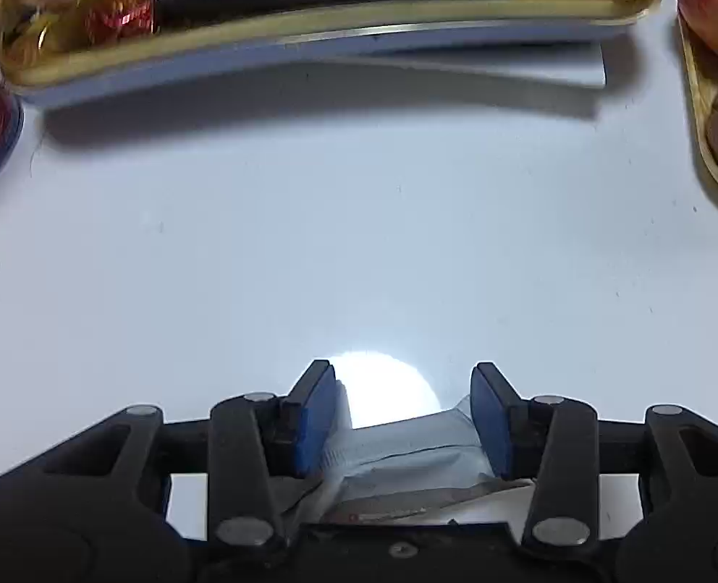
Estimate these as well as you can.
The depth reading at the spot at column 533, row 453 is 9.4 cm.
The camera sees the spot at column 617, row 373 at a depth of 16.5 cm.
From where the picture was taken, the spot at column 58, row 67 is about 17.7 cm away.
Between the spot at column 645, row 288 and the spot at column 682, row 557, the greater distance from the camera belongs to the spot at column 645, row 288.
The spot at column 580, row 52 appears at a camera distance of 18.9 cm.
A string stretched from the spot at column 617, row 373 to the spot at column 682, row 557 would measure 12.8 cm.
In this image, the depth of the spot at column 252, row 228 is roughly 19.8 cm.
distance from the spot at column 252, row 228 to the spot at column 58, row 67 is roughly 10.5 cm
